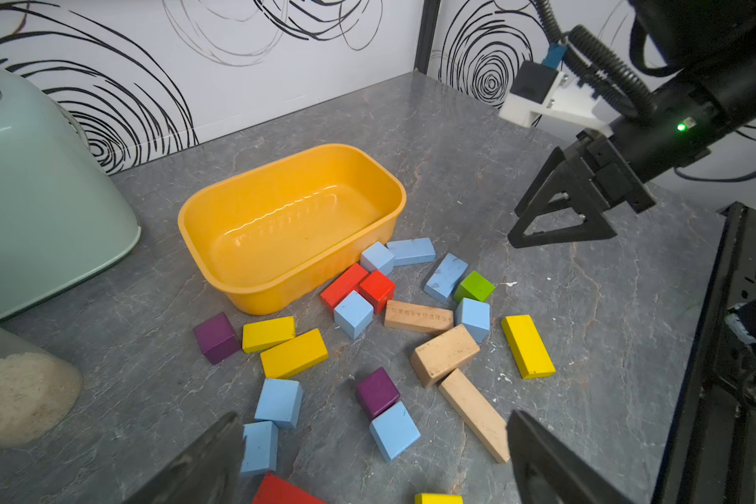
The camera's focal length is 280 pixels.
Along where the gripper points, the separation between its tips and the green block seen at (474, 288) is 20.5 cm.
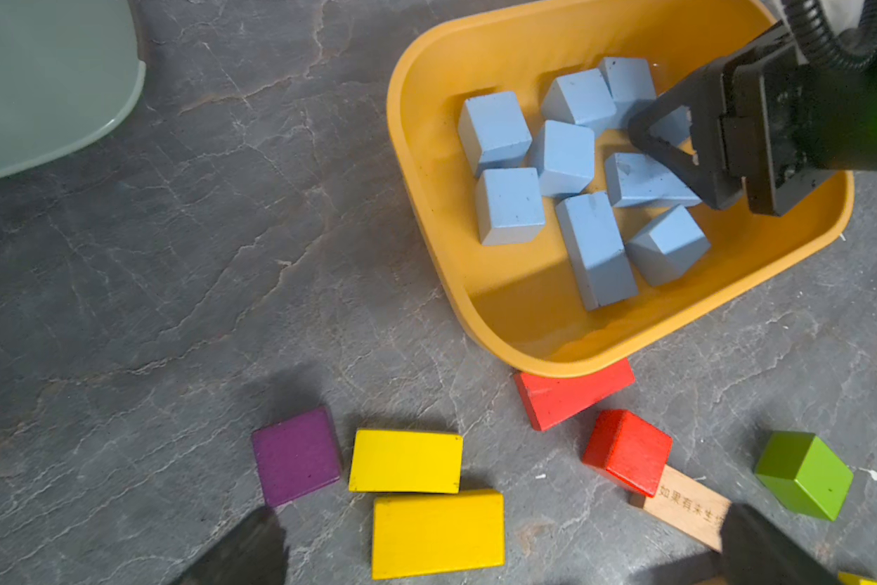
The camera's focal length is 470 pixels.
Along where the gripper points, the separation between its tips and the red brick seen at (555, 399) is 12.0 cm.
